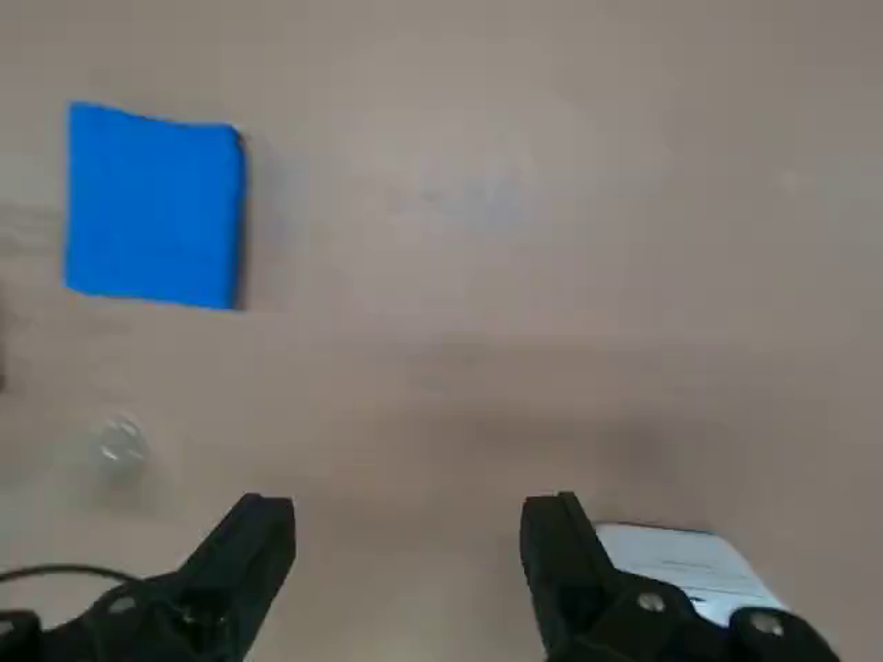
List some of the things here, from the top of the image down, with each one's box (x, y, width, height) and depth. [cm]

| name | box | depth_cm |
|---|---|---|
| blue folded cloth | [65, 102, 181, 207] | 52.7 |
| clear glass object | [92, 415, 57, 66] | 61.1 |

